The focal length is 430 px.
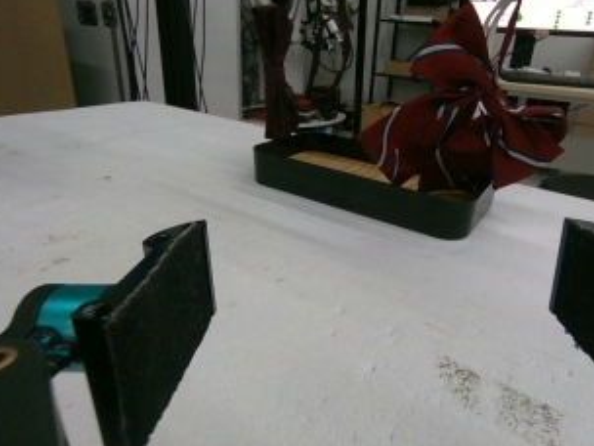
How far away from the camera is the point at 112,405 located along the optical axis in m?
0.07

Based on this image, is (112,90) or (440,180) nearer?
(440,180)

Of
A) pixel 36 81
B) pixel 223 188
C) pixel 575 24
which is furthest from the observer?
pixel 36 81

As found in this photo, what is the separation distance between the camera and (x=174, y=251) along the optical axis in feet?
0.28

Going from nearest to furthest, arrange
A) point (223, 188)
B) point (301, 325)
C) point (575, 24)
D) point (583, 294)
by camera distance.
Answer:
point (583, 294) → point (301, 325) → point (223, 188) → point (575, 24)

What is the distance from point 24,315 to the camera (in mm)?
75

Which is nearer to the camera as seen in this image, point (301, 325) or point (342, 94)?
point (301, 325)

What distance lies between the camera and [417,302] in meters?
0.22

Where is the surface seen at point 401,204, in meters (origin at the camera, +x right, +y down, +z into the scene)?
(0.075, -0.013, 0.300)

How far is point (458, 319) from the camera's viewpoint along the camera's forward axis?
0.686 feet

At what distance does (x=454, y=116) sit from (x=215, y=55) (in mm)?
2381

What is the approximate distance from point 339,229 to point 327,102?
2857 mm

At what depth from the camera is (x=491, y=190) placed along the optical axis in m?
0.32

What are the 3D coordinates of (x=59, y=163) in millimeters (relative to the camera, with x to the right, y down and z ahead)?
(-221, -56, 420)

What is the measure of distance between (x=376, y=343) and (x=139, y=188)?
25.3 cm

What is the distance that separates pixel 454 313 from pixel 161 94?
158.9 centimetres

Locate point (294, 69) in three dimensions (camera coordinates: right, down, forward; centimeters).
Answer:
(-1.4, -107.7, 300.2)

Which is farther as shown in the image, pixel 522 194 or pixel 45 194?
pixel 522 194

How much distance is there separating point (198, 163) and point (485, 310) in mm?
311

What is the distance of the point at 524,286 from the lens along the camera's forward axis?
9.34 inches

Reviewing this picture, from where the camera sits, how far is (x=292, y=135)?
41.9 cm

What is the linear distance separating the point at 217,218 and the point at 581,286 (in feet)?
0.86

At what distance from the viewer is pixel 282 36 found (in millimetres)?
380
